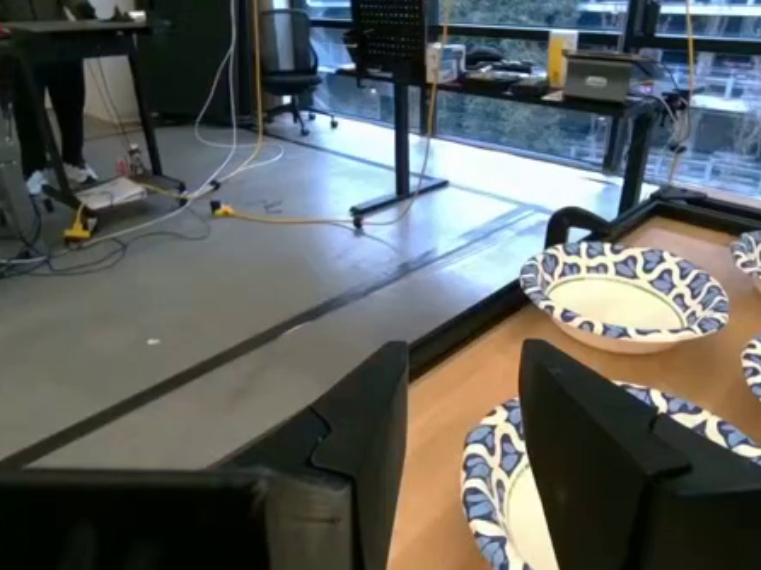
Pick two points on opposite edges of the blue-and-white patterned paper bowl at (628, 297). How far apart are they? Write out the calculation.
True size ≈ 17.1 cm
Edges: (523, 287), (726, 311)
Apparent size = √((726 − 523)² + (311 − 287)²) = 204 px
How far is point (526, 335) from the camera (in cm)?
50.4
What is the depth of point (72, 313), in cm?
211.9
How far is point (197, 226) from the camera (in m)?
2.867
